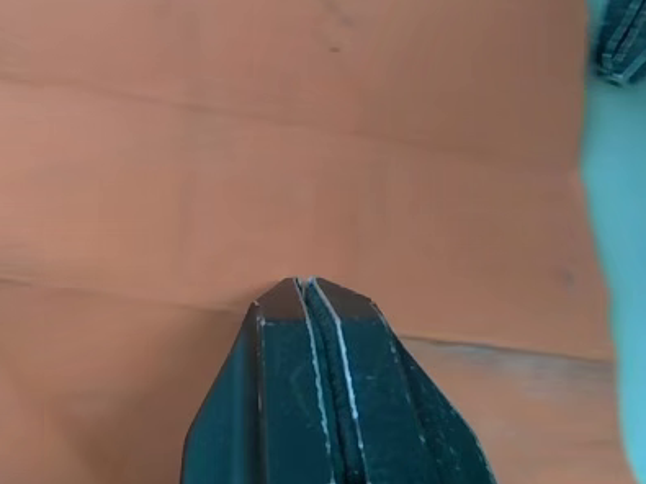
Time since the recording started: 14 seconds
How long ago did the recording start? 14 seconds
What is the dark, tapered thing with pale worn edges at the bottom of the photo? It is the gripper that the camera is mounted with.
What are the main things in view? Gripper jaws, orange-brown surface, turquoise strip, dark object in corner
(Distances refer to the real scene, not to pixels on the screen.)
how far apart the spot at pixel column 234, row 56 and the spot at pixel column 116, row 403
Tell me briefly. They're about 6.7 cm apart.
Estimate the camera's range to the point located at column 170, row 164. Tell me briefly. I'd say 10.8 cm.
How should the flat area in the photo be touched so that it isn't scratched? Lightly, without scraping
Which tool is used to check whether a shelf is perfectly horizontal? A spirit level
